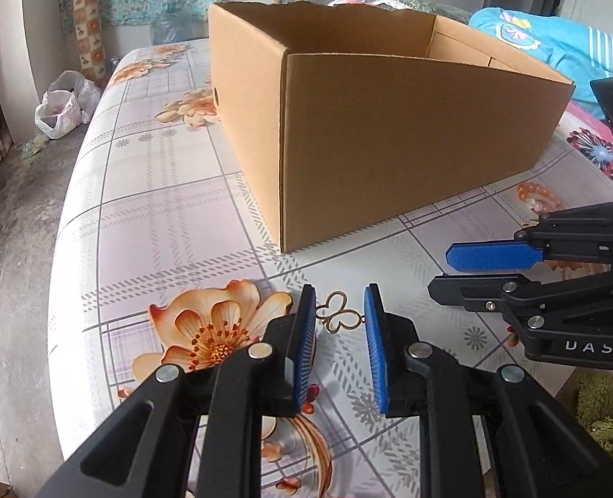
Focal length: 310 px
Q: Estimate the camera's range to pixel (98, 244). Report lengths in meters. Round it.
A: around 0.17 m
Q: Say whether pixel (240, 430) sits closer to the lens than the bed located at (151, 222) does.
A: yes
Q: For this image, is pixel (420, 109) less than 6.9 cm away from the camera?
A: no
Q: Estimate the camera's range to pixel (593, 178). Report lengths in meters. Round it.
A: around 0.24 m
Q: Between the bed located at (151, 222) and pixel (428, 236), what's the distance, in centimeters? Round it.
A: around 19 cm
